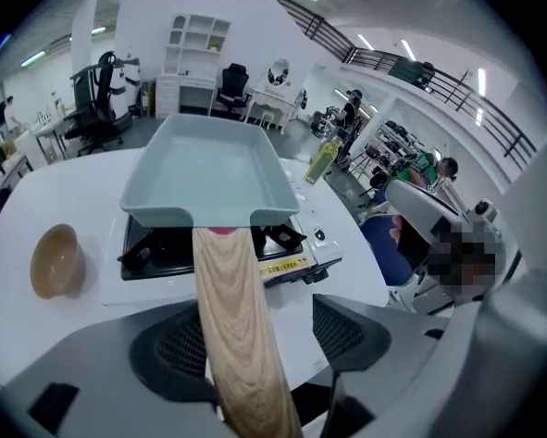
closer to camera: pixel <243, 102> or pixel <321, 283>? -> pixel <321, 283>
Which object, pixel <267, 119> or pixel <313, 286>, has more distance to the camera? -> pixel <267, 119>
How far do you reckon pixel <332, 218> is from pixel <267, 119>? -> 3.34 m
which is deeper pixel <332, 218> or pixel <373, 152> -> pixel <373, 152>
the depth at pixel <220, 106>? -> 2.45 m
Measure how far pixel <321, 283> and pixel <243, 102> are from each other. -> 3.26 m
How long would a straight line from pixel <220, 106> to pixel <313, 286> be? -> 3.58 m
